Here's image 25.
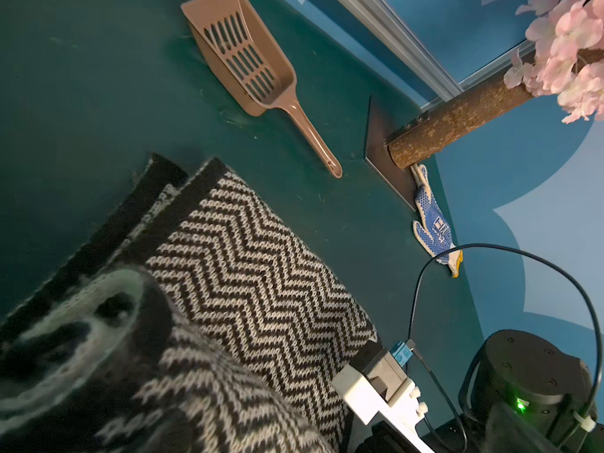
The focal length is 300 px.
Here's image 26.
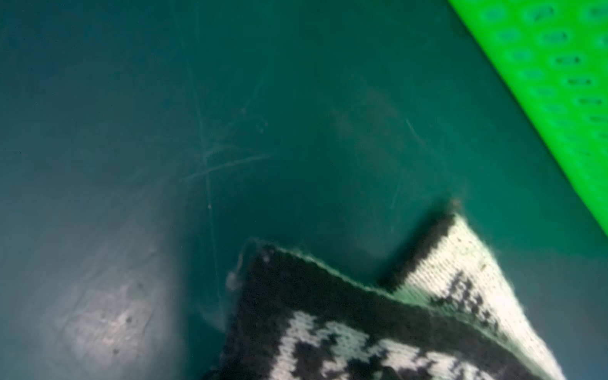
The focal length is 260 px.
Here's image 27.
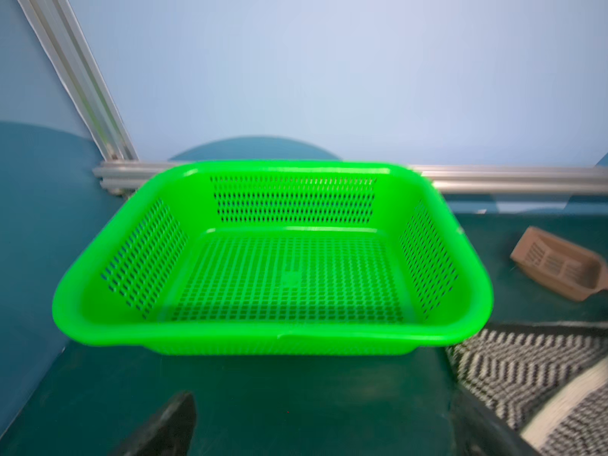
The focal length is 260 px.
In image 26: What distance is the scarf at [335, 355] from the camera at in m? 0.085m
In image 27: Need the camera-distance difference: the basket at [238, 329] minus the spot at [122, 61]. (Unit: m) -0.171m
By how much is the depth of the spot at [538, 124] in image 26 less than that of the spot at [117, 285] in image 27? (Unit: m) 0.145m
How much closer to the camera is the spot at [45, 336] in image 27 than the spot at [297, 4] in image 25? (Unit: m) 0.087m
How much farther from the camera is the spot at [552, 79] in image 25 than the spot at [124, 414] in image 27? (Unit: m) 0.062m
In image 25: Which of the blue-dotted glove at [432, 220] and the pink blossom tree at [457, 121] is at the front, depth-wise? The pink blossom tree
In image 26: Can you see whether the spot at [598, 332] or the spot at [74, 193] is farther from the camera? The spot at [598, 332]
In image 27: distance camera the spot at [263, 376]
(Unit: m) 0.246m
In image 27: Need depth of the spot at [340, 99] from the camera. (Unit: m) 0.356m
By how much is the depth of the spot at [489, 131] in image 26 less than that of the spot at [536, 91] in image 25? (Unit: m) 0.213m
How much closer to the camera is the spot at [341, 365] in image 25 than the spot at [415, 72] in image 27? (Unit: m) 0.051m
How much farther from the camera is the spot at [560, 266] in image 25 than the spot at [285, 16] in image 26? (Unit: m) 0.433m
